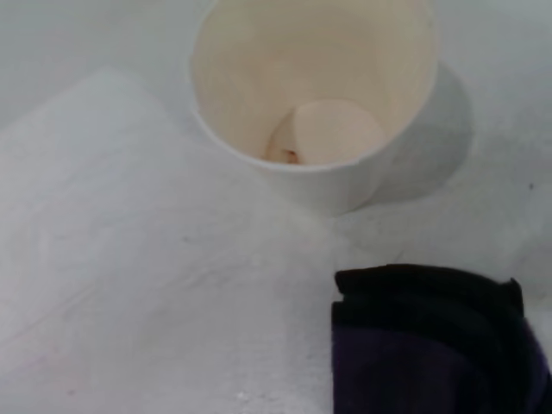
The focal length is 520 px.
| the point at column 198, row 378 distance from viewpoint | 19.2 centimeters |
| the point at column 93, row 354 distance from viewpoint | 20.1 centimeters |
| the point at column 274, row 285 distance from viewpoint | 19.8 centimeters |
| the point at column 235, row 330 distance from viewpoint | 19.5 centimeters |
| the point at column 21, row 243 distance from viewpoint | 22.0 centimeters |
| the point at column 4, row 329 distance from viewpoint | 21.0 centimeters |
